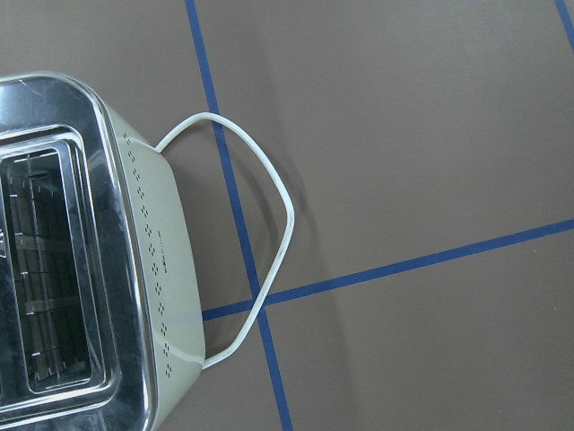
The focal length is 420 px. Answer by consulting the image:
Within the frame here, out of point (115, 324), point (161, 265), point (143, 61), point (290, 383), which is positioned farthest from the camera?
point (143, 61)

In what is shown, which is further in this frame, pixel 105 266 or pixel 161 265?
pixel 161 265

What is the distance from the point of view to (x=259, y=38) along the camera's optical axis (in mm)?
462

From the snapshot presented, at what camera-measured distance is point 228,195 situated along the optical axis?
44.0cm

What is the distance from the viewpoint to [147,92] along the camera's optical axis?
17.89 inches

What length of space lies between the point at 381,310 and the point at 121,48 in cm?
39.9

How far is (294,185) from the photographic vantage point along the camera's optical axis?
0.440 metres

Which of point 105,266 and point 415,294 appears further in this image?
point 415,294

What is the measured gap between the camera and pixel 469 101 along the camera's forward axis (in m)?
0.450

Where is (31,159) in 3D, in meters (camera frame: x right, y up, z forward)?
(-0.164, 0.037, 0.267)

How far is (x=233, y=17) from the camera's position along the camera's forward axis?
1.525 feet

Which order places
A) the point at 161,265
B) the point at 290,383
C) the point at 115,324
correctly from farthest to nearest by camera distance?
the point at 290,383 → the point at 161,265 → the point at 115,324

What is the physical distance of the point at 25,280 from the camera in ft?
0.855

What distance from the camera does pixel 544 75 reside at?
17.85 inches

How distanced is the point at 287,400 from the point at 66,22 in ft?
1.554

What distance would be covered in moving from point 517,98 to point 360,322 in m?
0.295

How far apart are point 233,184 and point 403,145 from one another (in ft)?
0.609

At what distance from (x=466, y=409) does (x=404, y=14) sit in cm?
42.2

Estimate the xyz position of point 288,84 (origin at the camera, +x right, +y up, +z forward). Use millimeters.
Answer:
(1, 144, 454)

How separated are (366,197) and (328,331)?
0.143 m

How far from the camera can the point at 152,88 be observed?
0.455 m

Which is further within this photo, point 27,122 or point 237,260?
point 237,260

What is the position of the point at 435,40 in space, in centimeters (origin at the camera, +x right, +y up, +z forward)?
(16.4, 19.5, 46.0)
